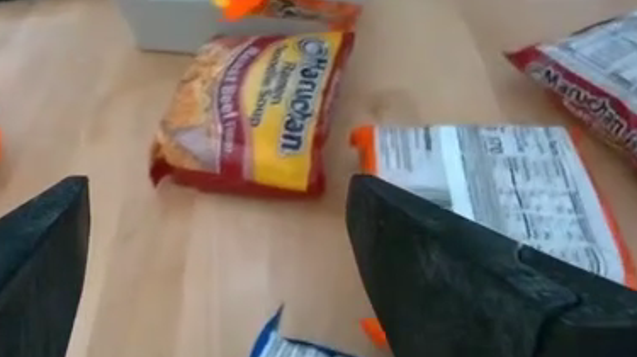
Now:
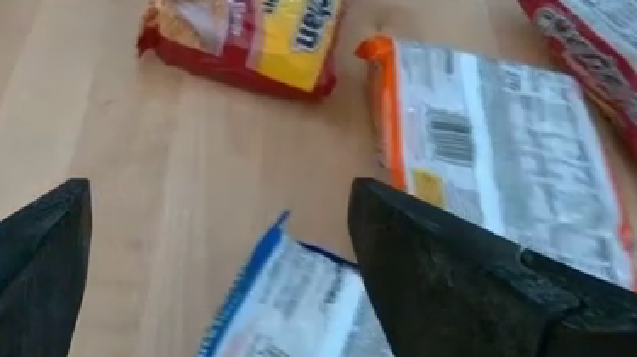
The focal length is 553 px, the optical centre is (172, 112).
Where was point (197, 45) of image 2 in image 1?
[198, 166]
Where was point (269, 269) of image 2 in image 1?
out of view
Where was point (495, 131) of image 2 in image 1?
[478, 199]
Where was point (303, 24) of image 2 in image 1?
[285, 130]
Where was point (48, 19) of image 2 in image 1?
[81, 166]
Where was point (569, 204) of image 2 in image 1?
hidden
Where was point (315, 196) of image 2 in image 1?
[320, 290]
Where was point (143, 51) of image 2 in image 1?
[158, 180]
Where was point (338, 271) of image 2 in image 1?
out of view
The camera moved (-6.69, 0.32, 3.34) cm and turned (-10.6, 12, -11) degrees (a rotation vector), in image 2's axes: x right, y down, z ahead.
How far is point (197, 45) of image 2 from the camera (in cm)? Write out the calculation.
In image 1: (198, 166)
Lens distortion: small
Without the rotation = (198, 166) rotated by (10.6, -12, 11) degrees = (81, 56)
Disparity in x = 81 - 197 = -116 px
Pixels from centre = 81 - 172 = -91 px
Depth = (focal length * move right - pixels from centre * move ahead) / disparity = (553 * (-6.69) - (-91) * 3.34) / (-116) = (-3699.57 - (-303.94)) / (-116) = -3395.63 / (-116) = 29.3 cm
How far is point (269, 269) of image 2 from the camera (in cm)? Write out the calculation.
In image 1: out of view, so can't triangulate
Depth ~ 21.0 cm
